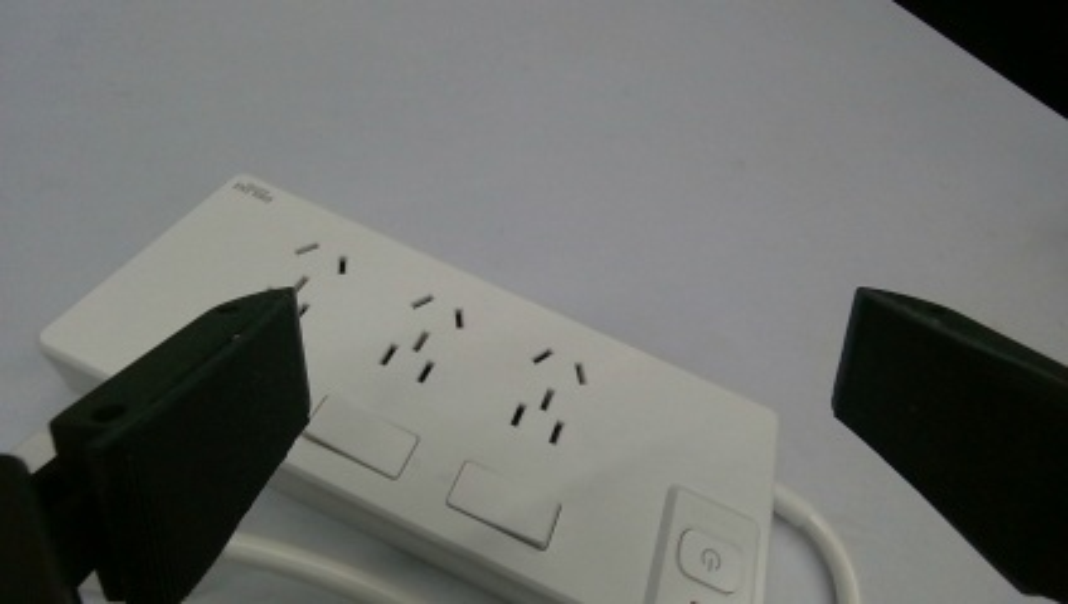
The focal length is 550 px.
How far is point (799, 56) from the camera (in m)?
0.430
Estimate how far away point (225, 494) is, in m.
0.069
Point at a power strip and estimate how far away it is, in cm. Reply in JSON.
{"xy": [517, 446], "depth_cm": 16.1}
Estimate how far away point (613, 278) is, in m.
0.242
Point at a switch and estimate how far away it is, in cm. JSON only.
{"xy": [494, 497], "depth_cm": 15.0}
